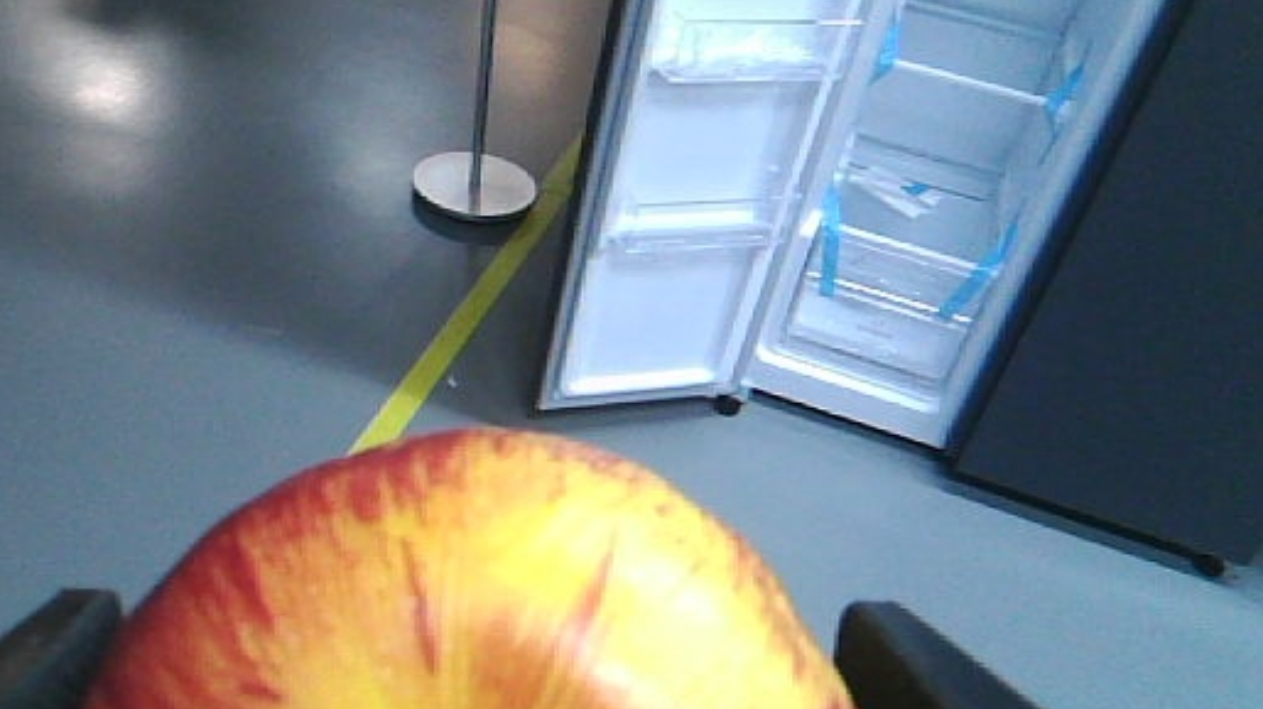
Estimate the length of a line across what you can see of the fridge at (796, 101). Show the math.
True span ≈ 74.2 cm
Edge pixels: (601, 69), (1099, 152)
Span in pixels = sqrt((1099 - 601)^2 + (152 - 69)^2) = 505 px
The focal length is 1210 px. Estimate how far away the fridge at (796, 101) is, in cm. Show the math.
Distance = focal length * true span / span in pixels = 1210 * 74.2 / 505 = 177.8 cm
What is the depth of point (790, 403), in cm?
220.2
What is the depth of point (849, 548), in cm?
191.9
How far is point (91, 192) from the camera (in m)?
2.48
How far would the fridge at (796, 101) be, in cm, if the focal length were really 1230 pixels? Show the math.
Distance = focal length * true span / span in pixels = 1230 * 74.2 / 505 = 180.7 cm
